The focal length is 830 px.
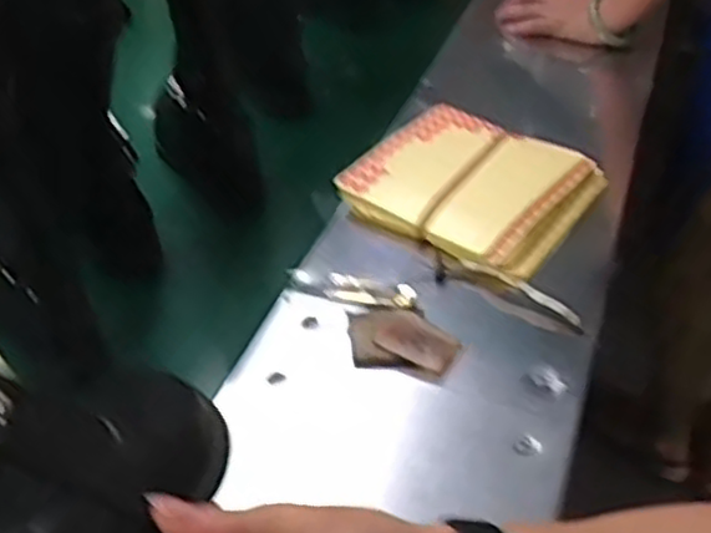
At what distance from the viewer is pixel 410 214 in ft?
2.411

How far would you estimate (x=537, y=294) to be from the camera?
0.650m

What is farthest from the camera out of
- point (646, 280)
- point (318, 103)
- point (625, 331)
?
point (625, 331)

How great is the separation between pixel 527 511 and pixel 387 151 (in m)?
0.366

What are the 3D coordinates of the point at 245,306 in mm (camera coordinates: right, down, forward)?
(-110, 41, 843)

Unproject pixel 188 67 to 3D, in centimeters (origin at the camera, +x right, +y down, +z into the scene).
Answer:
(-14.5, -17.3, 73.1)

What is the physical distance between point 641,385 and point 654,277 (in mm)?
324

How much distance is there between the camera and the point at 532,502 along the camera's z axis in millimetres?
538

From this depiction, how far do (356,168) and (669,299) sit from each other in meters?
0.727

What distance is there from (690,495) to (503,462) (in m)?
1.033

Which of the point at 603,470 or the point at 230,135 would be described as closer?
the point at 230,135

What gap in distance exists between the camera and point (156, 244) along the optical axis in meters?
0.740

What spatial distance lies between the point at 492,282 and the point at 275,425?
0.215 metres

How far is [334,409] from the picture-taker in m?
0.593

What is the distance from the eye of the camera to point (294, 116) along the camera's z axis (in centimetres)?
95.9

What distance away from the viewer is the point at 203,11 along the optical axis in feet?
2.331

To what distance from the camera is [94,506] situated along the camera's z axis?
28.5cm

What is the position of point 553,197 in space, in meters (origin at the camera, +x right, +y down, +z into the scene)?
(0.174, -0.061, 0.724)

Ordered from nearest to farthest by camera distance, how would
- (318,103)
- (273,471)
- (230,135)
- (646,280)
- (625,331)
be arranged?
(273,471), (230,135), (318,103), (646,280), (625,331)

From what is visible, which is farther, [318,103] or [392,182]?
[318,103]

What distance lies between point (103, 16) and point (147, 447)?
1.237 feet

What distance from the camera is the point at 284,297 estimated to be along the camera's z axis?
2.182ft

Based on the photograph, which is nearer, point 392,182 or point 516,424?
point 516,424
